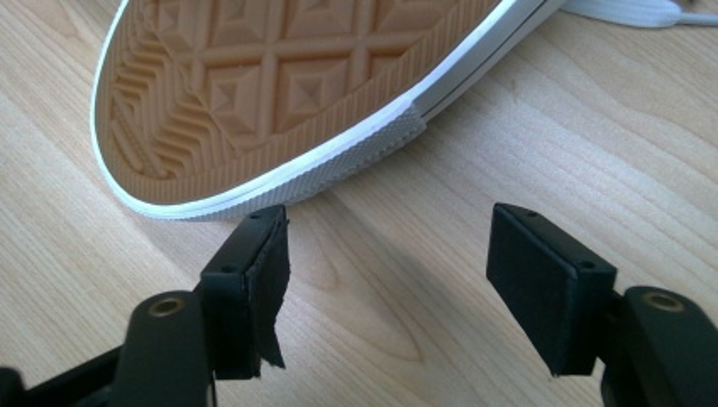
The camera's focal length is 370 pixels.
Check the photo: how much farther is the spot at (361, 231) than the spot at (129, 107) (cm)? Number only.

2.6

How far is the spot at (503, 253) to the spot at (109, 170) (cm)? Number only.

12.2

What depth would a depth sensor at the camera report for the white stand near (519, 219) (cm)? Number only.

Not in the image

